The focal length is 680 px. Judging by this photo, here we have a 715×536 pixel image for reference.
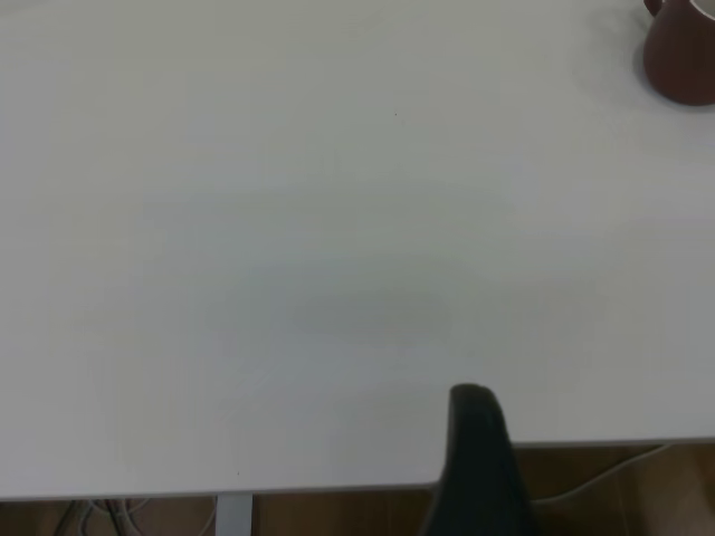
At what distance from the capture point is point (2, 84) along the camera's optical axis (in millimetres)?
599

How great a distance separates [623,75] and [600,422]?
0.991 feet

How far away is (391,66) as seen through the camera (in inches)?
23.55

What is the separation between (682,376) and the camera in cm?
48.4

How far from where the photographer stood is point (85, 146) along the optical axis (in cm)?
57.1

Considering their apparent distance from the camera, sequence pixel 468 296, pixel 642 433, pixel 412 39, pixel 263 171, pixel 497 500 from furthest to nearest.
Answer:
pixel 412 39, pixel 263 171, pixel 468 296, pixel 642 433, pixel 497 500

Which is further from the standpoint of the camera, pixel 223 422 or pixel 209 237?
pixel 209 237

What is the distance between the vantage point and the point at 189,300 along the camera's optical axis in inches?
20.23

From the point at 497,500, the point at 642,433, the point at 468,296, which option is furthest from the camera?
the point at 468,296

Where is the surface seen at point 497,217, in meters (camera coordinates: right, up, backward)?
(0.104, 0.046, -0.537)

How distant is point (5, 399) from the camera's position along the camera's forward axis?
48.8 centimetres

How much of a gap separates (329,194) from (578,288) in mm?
205

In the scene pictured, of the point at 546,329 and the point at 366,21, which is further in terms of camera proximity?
the point at 366,21

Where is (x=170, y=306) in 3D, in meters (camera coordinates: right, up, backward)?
(-0.145, -0.023, -0.512)

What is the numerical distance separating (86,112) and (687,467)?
4.274 feet

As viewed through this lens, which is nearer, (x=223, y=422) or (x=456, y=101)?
(x=223, y=422)

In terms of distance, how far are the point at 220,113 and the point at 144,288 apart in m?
0.166

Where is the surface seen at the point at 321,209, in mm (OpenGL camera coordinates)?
(-35, 53, -543)

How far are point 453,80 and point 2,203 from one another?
38.3 centimetres

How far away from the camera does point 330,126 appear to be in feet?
1.885

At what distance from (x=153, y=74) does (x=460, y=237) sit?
304 millimetres

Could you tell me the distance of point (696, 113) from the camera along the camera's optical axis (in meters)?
0.572

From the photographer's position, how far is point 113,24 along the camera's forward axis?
62.3cm
